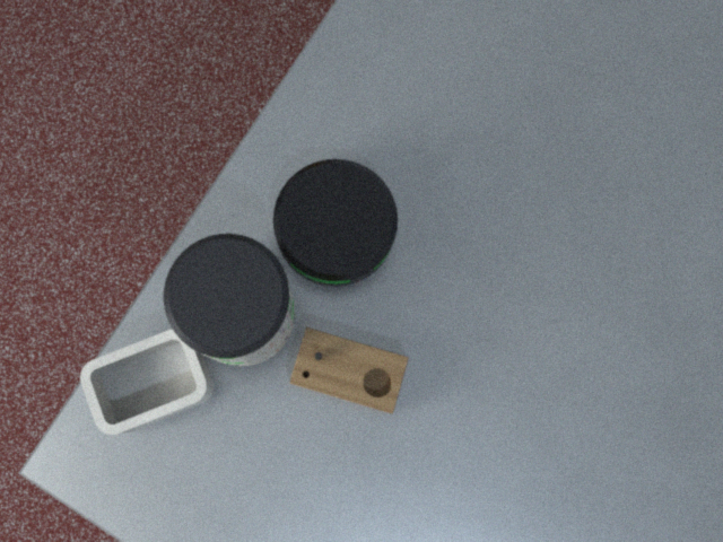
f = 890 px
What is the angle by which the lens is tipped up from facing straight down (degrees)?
9
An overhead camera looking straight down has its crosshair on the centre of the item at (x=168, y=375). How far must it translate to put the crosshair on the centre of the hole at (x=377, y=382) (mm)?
154
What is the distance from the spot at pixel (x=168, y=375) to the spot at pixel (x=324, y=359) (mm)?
110
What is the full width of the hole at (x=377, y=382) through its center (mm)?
20
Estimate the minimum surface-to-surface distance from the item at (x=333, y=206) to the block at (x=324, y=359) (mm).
33
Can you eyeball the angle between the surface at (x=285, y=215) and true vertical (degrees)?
89
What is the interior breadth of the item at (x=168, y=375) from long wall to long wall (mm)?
38
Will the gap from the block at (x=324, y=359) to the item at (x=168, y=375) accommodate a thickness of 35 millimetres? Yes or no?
yes
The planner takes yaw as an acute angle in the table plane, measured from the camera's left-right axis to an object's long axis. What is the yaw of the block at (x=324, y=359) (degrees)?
16
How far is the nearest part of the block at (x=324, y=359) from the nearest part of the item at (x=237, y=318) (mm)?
9
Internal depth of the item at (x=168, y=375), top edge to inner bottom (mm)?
32
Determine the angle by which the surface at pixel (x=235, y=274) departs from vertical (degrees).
90
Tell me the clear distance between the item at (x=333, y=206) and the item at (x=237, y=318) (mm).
9
